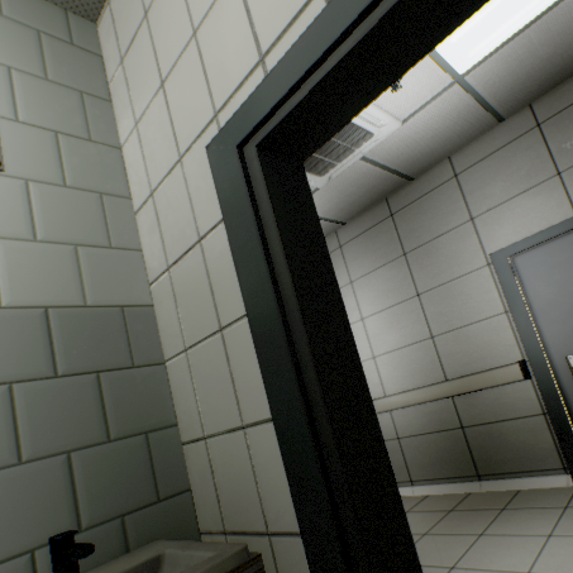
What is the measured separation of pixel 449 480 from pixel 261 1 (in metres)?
4.32

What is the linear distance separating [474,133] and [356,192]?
1264 millimetres

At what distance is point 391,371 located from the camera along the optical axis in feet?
14.9

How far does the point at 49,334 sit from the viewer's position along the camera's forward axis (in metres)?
1.48

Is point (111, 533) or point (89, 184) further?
point (89, 184)

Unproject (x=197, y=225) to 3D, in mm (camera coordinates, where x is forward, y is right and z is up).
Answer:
(1513, -305, 208)

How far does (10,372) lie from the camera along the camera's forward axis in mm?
1363

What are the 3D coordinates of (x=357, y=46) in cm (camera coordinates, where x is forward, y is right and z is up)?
(101, 18, 57)

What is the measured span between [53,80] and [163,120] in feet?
1.90

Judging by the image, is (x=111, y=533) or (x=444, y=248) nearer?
(x=111, y=533)

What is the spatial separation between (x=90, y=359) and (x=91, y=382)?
0.08m

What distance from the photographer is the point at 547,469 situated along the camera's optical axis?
10.8 feet

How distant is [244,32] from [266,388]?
1078 millimetres

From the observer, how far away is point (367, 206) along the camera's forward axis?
187 inches

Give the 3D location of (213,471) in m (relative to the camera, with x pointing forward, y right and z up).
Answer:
(1.43, -0.26, -0.67)

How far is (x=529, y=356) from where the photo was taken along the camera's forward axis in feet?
11.2

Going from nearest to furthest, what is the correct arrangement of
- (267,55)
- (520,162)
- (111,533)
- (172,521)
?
(267,55)
(111,533)
(172,521)
(520,162)

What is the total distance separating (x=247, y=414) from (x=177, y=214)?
0.80 meters

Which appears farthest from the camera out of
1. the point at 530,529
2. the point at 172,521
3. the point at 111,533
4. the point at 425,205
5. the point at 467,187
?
the point at 425,205

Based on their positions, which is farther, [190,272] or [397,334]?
[397,334]

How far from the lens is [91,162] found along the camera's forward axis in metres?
1.86

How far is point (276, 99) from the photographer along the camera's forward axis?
118 cm

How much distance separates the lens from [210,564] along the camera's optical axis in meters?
0.94
